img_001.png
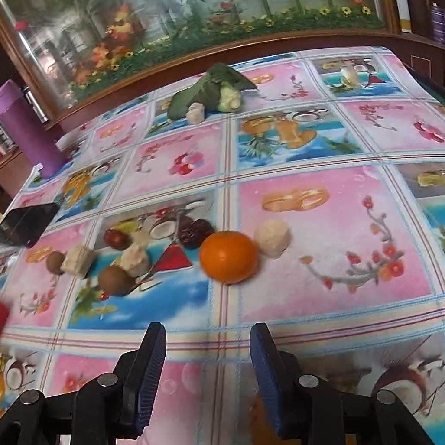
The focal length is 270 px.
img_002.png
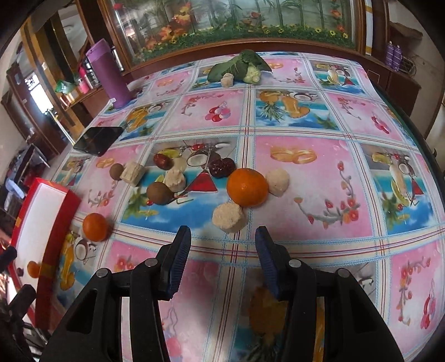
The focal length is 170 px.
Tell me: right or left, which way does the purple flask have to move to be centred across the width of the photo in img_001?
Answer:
right
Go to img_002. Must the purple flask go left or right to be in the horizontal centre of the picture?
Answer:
right
